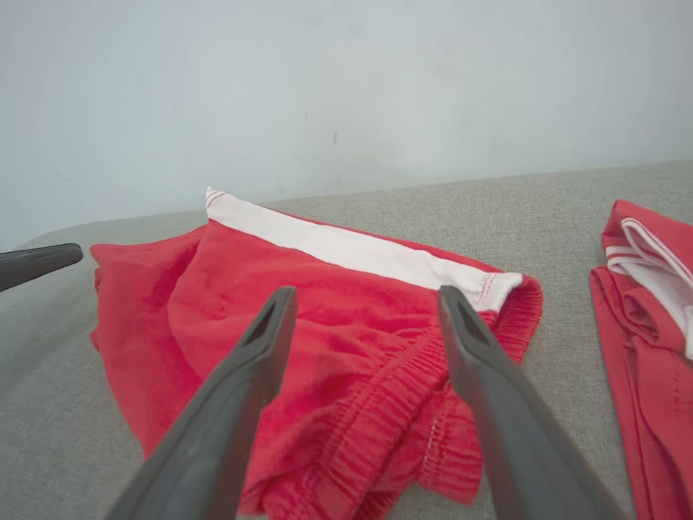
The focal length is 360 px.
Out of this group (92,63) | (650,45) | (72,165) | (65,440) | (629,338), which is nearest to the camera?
(629,338)

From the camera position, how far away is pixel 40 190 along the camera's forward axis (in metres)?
0.726

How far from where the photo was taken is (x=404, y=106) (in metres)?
0.430

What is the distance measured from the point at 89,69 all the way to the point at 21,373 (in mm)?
472

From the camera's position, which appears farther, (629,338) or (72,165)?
(72,165)

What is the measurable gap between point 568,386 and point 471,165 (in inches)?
14.49

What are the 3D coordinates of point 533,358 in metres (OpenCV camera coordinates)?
(0.083, 0.044, 0.151)

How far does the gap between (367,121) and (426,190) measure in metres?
0.192

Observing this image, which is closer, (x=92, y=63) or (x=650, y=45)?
(x=650, y=45)

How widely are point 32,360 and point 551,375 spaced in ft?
1.082

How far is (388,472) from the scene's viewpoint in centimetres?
10.5

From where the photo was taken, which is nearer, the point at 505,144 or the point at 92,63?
the point at 505,144

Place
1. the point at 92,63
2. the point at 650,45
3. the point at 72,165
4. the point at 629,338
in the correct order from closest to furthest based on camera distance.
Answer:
the point at 629,338, the point at 650,45, the point at 92,63, the point at 72,165

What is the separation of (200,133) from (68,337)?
0.368 metres

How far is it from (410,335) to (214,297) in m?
0.129

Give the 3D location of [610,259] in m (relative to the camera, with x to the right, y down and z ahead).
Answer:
(0.128, 0.000, 0.160)

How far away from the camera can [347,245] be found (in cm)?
23.0

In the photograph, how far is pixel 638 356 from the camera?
0.124 metres

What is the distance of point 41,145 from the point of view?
64.8 centimetres

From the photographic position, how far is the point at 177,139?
1.835 ft

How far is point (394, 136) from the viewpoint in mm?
458

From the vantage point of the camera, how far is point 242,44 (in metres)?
0.440

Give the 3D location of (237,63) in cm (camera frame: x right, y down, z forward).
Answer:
(-13.8, -25.1, 45.7)
